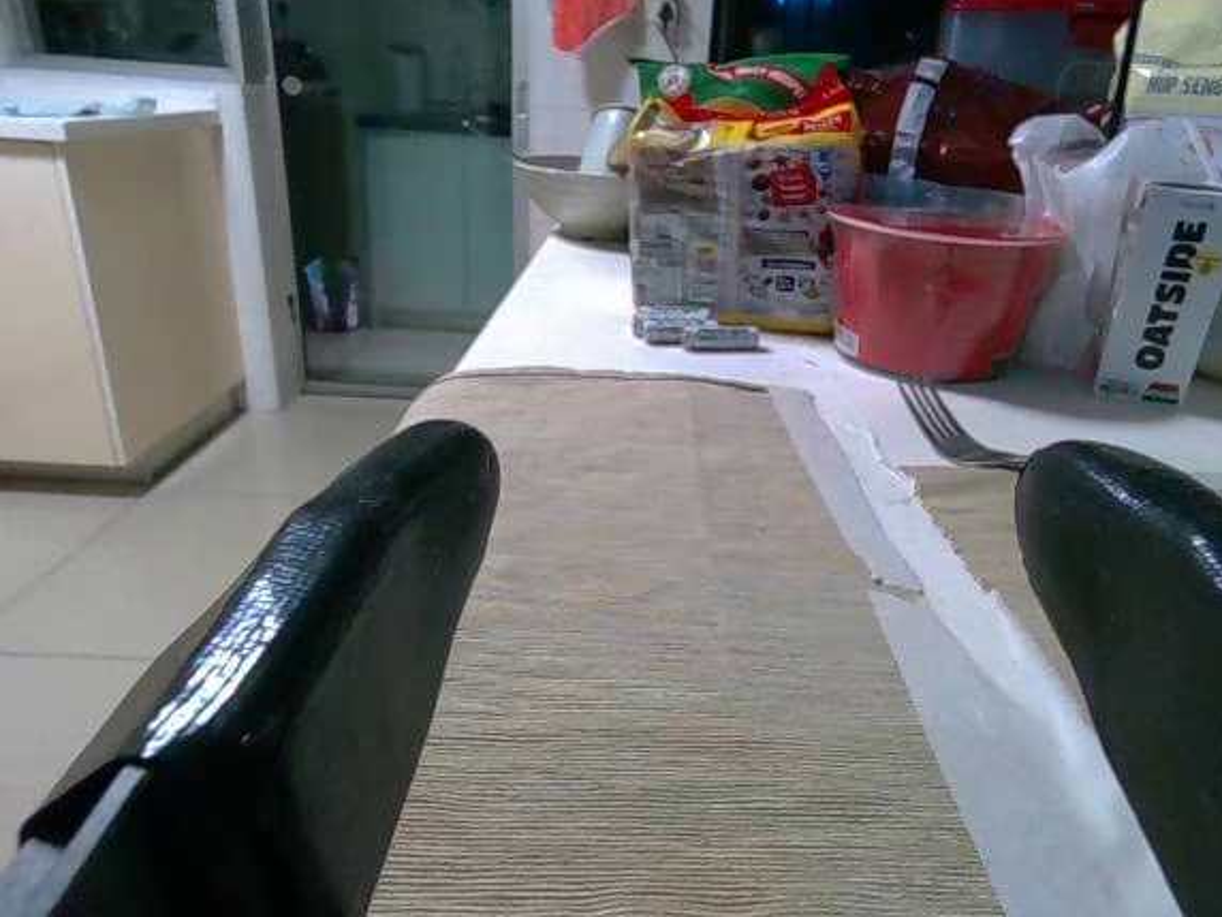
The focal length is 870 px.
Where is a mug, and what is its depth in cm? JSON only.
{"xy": [609, 116], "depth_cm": 76.0}
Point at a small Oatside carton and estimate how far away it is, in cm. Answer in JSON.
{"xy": [1188, 231], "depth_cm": 43.3}
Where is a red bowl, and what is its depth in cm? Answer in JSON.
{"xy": [936, 287], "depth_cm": 46.3}
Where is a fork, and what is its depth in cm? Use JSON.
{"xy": [951, 441], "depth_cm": 40.4}
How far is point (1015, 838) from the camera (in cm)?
19.0
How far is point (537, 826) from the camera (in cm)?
18.3
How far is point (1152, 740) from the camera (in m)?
0.08
